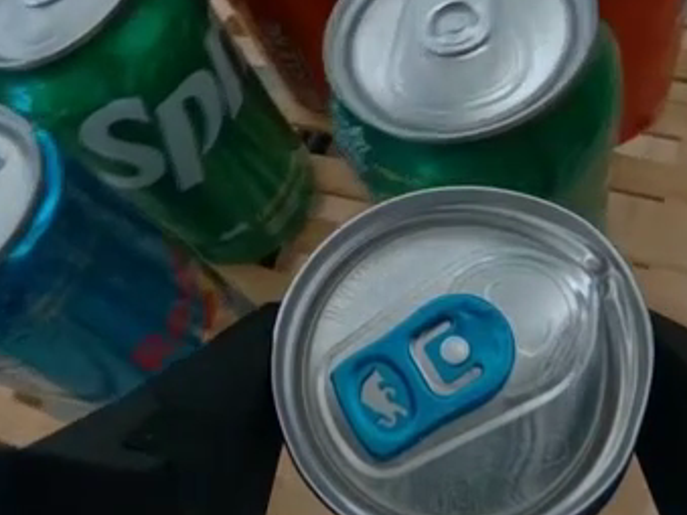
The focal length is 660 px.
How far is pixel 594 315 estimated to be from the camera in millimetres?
88

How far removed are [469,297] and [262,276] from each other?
0.587 ft

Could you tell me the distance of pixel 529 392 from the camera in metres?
0.086

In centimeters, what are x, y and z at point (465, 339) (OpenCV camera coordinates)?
(1.7, 1.1, 8.9)

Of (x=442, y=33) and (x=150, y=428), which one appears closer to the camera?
(x=150, y=428)

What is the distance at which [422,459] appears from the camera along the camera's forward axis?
0.284ft

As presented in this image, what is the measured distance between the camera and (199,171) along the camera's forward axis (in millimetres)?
206

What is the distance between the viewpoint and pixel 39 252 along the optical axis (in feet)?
0.429

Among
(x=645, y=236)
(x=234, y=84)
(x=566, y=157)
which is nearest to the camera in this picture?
(x=566, y=157)

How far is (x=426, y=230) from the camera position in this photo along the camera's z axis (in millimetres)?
99

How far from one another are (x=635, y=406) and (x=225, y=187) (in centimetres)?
16.2

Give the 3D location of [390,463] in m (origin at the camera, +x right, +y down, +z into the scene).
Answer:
(0.006, 0.027, 0.087)

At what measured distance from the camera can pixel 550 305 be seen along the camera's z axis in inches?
3.55

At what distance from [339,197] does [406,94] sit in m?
0.144

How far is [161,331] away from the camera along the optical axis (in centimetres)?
16.9

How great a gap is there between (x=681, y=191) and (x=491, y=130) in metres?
0.143

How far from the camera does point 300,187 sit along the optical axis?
0.254 metres

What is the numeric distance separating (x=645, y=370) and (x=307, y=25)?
0.181 metres

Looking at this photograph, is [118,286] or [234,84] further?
[234,84]

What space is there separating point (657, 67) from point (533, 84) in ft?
0.343

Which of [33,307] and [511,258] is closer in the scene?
[511,258]

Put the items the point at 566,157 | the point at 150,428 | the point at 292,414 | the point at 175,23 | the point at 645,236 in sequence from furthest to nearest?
the point at 645,236 > the point at 175,23 > the point at 566,157 > the point at 292,414 > the point at 150,428

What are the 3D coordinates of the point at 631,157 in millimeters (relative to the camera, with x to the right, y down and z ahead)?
(108, -38, 235)
